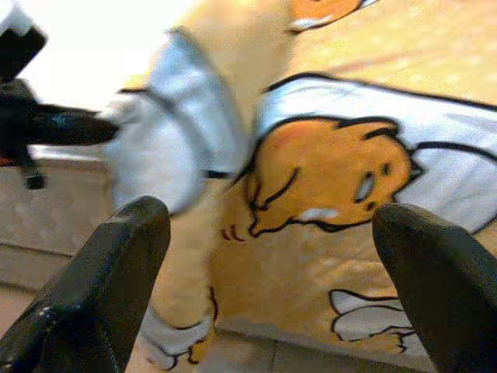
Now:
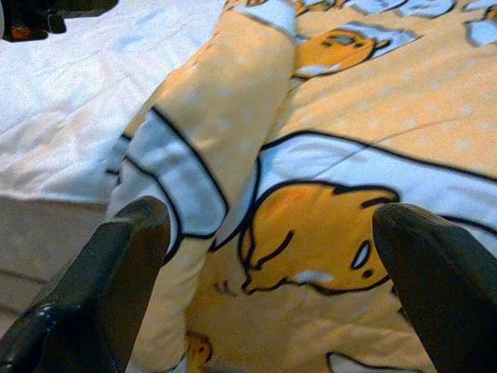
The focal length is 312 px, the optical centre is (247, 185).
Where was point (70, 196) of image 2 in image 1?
[74, 154]
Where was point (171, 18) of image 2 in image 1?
out of view
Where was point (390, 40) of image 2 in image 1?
out of view
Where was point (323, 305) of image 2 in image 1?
[327, 242]
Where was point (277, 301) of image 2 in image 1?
[283, 242]
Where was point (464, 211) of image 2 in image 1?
[457, 137]
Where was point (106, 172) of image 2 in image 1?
hidden
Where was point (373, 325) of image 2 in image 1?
[375, 257]
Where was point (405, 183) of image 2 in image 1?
[402, 115]
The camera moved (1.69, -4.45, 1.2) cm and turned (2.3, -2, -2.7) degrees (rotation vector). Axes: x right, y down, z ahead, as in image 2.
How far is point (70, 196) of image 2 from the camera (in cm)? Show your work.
In image 1: (74, 154)
Lens distortion: small
Corrected for the turn = (74, 154) rotated by (-2.3, 2, 2.7) degrees = (90, 159)
Parallax in y = 159 - 196 = -37 px
Pixels from centre = 159 - 185 = -26 px
Depth = (focal length × move down - pixels from centre × move ahead) / parallax = (312 × (-4.45) - (-26) × 1.2) / (-37) = (-1388.4 - (-31.2)) / (-37) = -1357.2 / (-37) = 36.7 cm
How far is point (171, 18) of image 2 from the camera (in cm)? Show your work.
In image 1: out of view, so can't triangulate
Depth ≈ 59.5 cm
